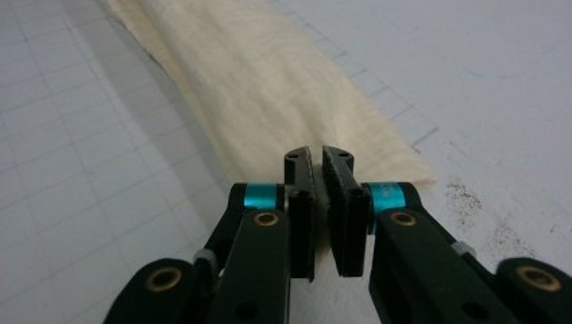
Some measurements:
Operator: How far does the camera sit from the towel at column 270, row 88 in mm?
Robot: about 129 millimetres
Operator: the depth at the gridded mat at column 69, row 150 in mm?
Robot: about 139 millimetres
Operator: Between the gridded mat at column 69, row 150 and the towel at column 270, row 88, what's the distance in mm?
Robot: about 101 millimetres
Operator: How much farther away does the point at column 540, row 155 sit than the point at column 271, row 166 in mm?
Robot: about 52 millimetres
Operator: Which has the larger depth value, the point at column 73, row 193 or the point at column 331, row 208?
Robot: the point at column 73, row 193
Operator: What's the range from the camera to the point at column 336, row 166 in mm?
Robot: about 88 millimetres
